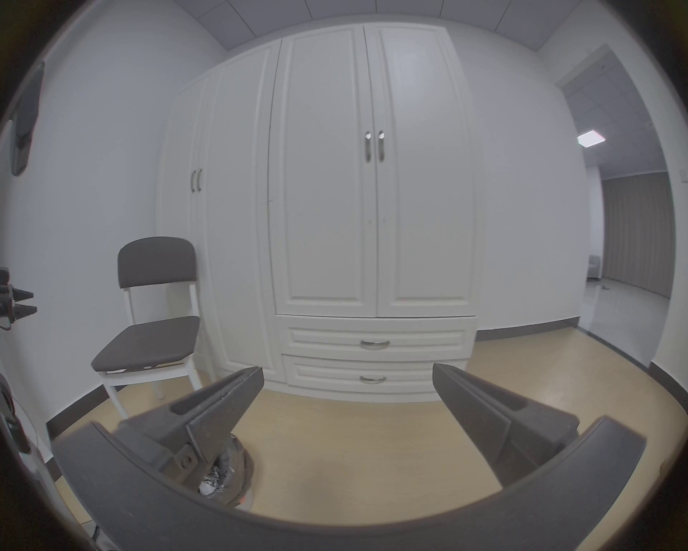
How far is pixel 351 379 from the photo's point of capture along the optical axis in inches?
29.02

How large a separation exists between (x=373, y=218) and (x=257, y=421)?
37.51 inches

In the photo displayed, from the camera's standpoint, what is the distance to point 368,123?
54.0 centimetres

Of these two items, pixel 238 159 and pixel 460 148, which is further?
pixel 238 159

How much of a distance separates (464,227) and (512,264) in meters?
0.942

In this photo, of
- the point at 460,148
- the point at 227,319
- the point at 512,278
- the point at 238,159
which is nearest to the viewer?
the point at 460,148

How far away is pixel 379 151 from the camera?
0.558m

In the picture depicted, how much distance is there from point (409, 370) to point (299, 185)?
0.832 metres

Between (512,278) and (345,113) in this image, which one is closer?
(345,113)

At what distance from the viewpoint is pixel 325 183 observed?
1.983ft

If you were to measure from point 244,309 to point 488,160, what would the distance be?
1.726 m

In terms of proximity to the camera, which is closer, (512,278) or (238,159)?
(238,159)

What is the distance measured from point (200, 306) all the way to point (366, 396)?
920 mm

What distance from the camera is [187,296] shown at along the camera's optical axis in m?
0.785

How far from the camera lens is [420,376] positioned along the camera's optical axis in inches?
27.14

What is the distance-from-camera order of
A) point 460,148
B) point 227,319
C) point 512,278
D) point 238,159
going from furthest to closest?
point 512,278, point 227,319, point 238,159, point 460,148

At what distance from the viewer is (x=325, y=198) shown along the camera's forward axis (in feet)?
2.020

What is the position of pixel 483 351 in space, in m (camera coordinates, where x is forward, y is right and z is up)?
(1.047, 0.970, -0.523)

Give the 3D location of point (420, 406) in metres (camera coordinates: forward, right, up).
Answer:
(0.709, 0.353, -0.598)

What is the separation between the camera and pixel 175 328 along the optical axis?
553mm

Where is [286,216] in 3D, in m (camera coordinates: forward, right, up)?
(0.646, -0.210, 0.218)

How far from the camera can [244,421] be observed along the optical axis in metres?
0.619

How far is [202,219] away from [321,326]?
2.345 ft
